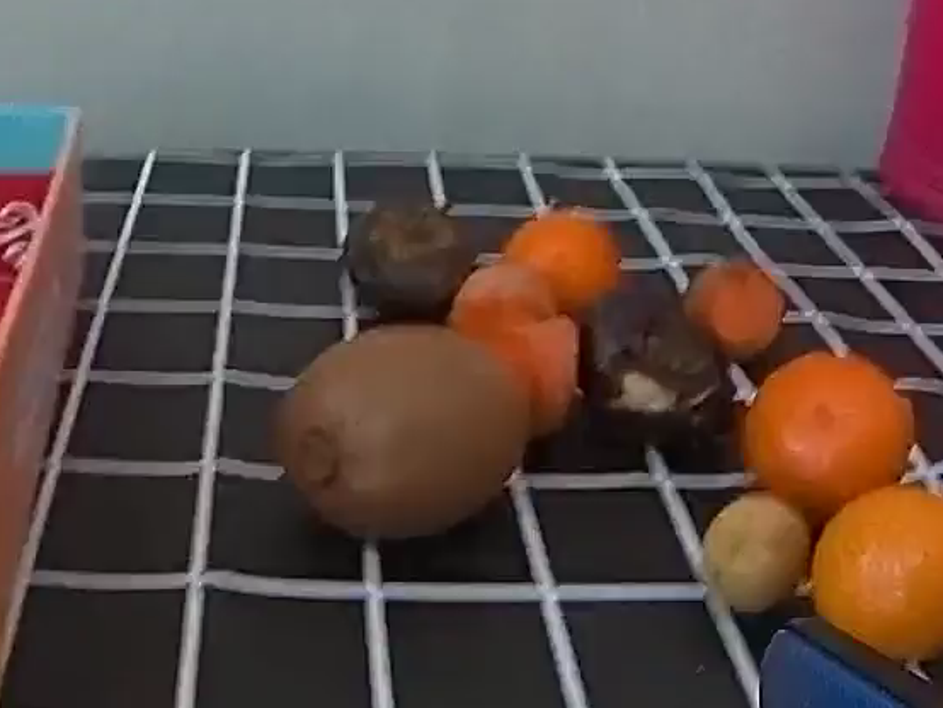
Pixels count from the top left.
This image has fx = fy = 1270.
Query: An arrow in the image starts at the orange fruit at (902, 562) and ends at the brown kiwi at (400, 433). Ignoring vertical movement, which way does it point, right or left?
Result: left
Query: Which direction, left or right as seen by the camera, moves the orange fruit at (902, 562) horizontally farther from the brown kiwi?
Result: right
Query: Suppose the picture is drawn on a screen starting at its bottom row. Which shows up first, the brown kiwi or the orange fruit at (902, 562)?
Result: the orange fruit
